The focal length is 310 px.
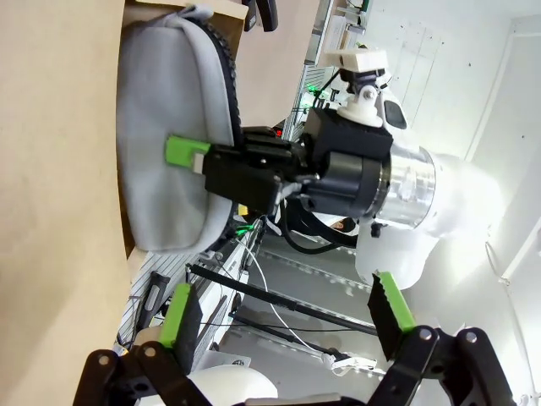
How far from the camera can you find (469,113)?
295.5 centimetres

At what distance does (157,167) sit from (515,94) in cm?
346.9

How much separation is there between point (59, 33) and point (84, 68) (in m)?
0.028

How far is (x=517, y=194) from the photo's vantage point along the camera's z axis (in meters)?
1.980

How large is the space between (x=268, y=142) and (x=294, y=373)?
3.138 metres

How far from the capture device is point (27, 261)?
0.112m

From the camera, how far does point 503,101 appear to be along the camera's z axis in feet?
8.273

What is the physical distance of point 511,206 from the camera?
2040 millimetres

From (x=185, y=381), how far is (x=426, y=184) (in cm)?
24.6

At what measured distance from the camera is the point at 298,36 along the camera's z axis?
793mm

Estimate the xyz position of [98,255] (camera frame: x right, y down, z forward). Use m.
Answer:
(-0.118, 0.033, 0.186)

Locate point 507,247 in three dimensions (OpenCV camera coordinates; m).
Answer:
(1.923, 0.323, 1.947)

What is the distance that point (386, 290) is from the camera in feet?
0.393

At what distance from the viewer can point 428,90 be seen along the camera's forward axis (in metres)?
3.015

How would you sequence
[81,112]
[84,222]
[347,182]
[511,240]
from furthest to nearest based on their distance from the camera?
[511,240] → [347,182] → [84,222] → [81,112]

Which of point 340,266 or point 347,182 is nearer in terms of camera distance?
point 347,182

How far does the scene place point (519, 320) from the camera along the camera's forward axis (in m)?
1.508

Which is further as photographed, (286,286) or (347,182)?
(286,286)

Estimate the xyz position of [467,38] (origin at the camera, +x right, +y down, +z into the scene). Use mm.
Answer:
(2217, -1898, 2557)

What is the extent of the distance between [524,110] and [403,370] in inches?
126.21

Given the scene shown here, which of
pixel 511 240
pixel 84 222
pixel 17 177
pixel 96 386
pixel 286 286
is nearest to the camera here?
pixel 96 386

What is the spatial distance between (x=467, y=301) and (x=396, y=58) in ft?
8.671
